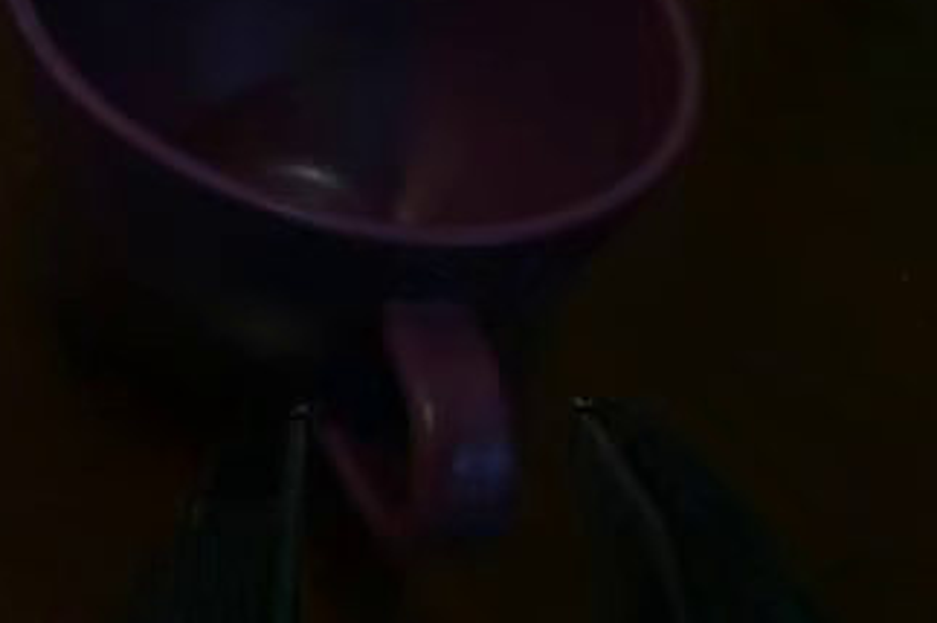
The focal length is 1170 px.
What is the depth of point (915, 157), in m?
0.247
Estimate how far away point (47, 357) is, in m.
0.184
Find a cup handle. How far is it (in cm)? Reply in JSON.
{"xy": [451, 499], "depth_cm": 12.2}
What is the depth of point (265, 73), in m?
0.201
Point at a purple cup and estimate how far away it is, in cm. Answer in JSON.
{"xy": [366, 73], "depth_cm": 20.0}
